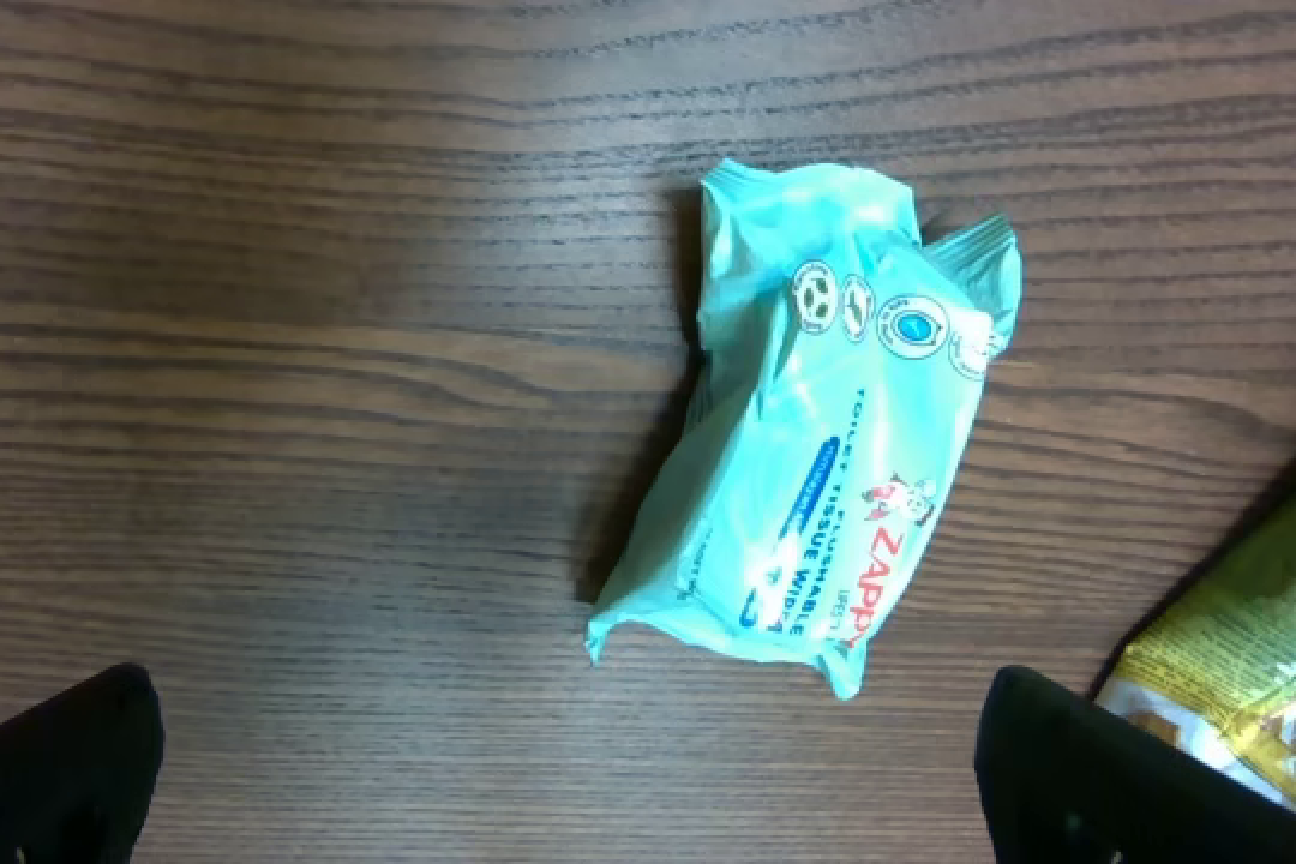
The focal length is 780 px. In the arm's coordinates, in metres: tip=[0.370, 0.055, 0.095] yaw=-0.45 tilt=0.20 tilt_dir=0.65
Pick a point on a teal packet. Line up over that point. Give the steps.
Teal packet: pixel (858, 322)
Going straight down, the gripper lands at: (513, 454)
Error right in the image ≈ 0.068 m
Error up in the image ≈ 0.038 m
Image right, in the arm's axes = (cos(yaw), sin(yaw)) = (cos(-0.45), sin(-0.45)) = (0.900, -0.435)
Image up, in the arm's axes = (-sin(yaw), cos(yaw)) = (0.435, 0.900)
Move = error right × image right + error up × image up = 0.068 × (0.900, -0.435) + 0.038 × (0.435, 0.900) = (0.078, 0.005) m
New position = tip + move = (0.370, 0.055) + (0.078, 0.005) = (0.448, 0.060) m
Distance to move = √(0.078² + 0.005²) = 0.078 m
Lined up before moving (within 0.02 m)? 0.078 ≥ 0.02, so no
